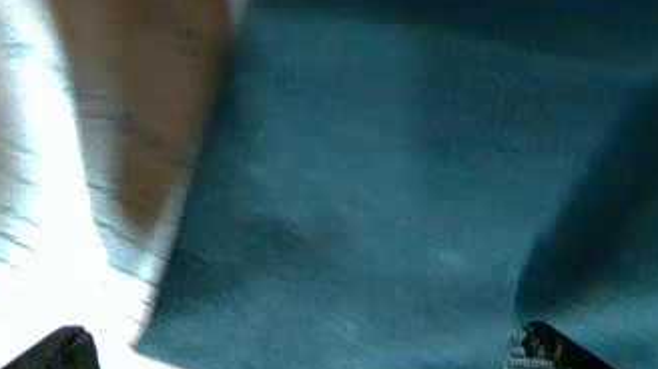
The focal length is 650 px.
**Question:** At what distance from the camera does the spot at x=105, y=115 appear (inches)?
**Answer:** The depth is 3.2 inches.

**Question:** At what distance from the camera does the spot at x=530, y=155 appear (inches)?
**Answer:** The depth is 3.4 inches.

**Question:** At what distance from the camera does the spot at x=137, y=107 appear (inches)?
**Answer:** The depth is 3.2 inches.

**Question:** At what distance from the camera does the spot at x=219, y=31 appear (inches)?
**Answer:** The depth is 2.9 inches.

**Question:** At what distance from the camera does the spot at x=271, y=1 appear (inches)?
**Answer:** The depth is 2.8 inches.

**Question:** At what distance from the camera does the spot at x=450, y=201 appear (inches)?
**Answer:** The depth is 3.7 inches.

